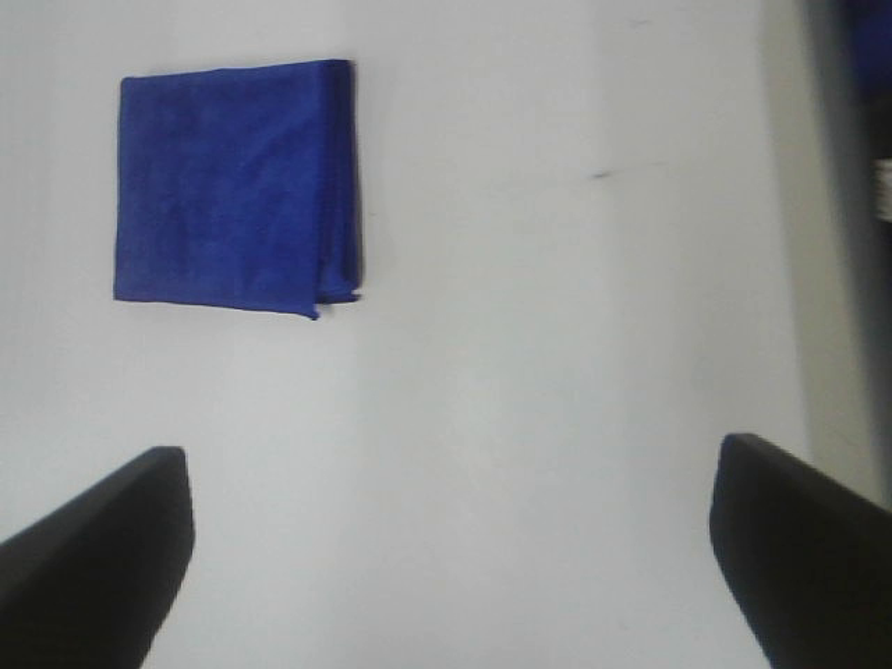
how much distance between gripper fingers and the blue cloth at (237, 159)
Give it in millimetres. approx. 381 mm
